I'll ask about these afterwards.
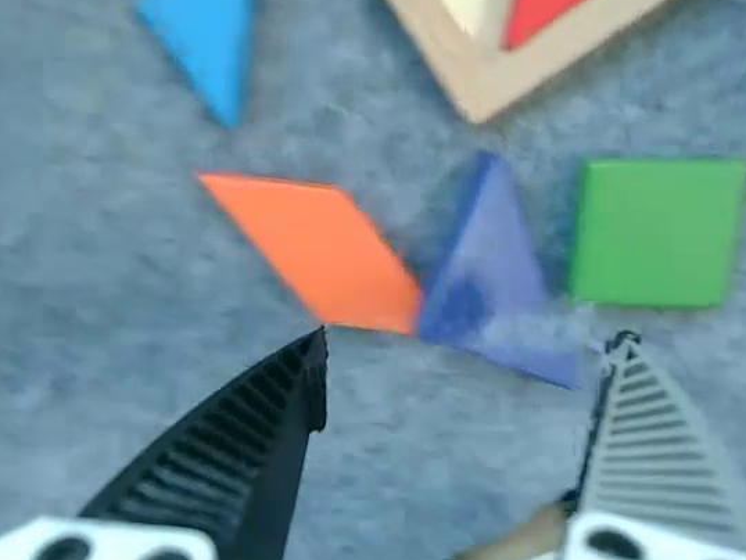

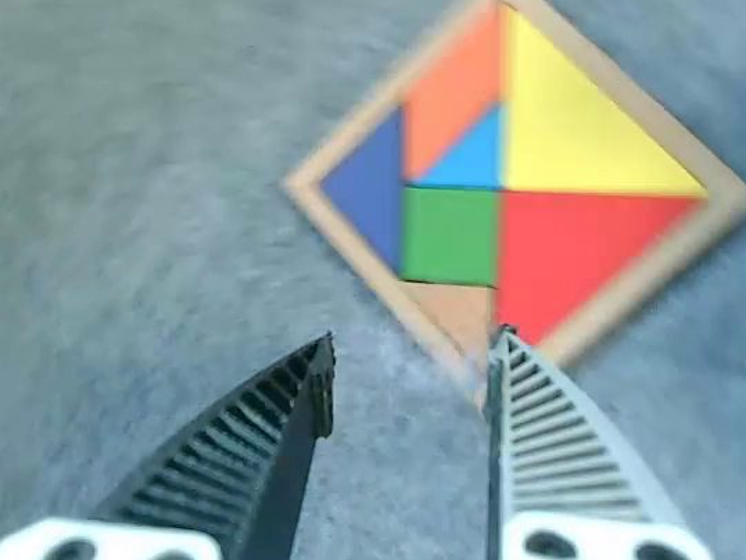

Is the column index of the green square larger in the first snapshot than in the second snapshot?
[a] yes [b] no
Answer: [a]
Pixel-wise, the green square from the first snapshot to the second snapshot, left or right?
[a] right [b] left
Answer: [b]
